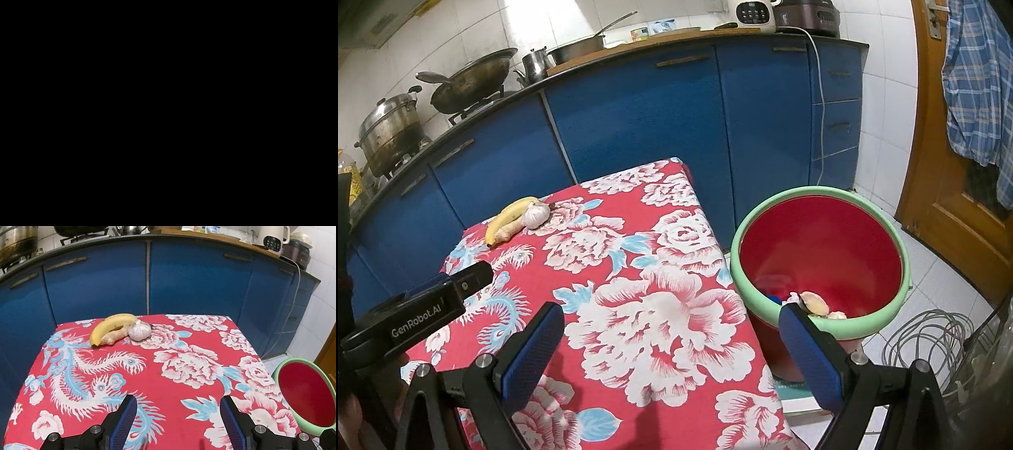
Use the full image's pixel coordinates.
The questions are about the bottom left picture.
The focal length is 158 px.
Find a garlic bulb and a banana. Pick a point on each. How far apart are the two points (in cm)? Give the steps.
Garlic bulb: at (138, 332), depth ≈ 34.1 cm
Banana: at (109, 326), depth ≈ 36.0 cm
Offset across the image ≈ 8.7 cm
Depth offset = 36.0 − 34.1 = 1.9 cm
Straight-line distance = √(offset across the image² + depth offset²) = √(8.7² + 1.9²) = 8.9 cm
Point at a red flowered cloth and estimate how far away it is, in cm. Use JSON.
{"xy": [183, 361], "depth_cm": 32.1}
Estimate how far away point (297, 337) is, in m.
1.112
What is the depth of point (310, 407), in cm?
37.5
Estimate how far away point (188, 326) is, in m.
0.424
